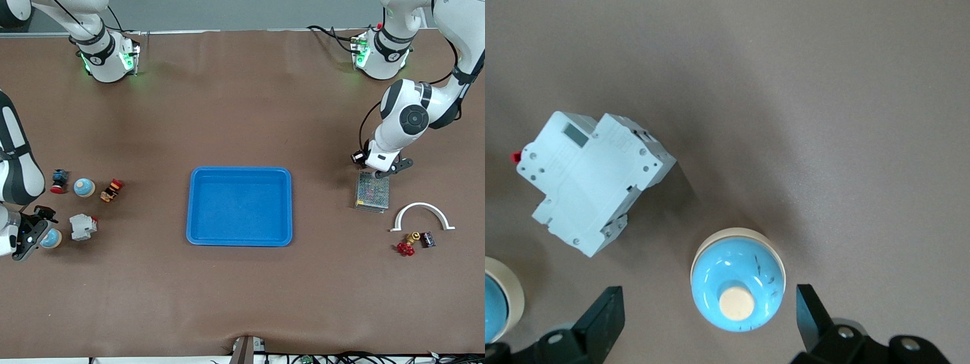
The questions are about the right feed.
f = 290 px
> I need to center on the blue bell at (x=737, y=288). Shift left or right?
It's right for the blue bell at (x=737, y=288).
